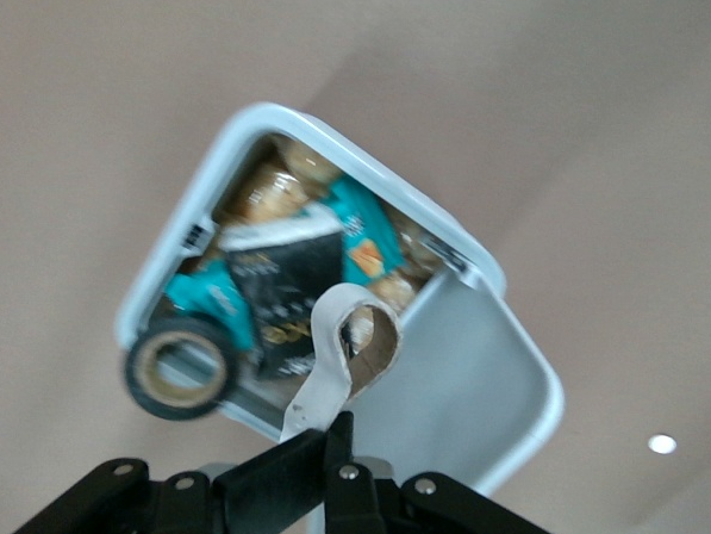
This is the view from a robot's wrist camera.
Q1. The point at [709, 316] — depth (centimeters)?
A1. 34.2

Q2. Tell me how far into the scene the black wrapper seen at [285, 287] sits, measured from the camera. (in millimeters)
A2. 222

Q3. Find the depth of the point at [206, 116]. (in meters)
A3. 0.312

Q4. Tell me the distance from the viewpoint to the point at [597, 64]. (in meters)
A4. 0.292

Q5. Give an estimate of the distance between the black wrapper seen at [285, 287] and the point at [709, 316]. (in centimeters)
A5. 32.3

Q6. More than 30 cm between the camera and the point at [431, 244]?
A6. no

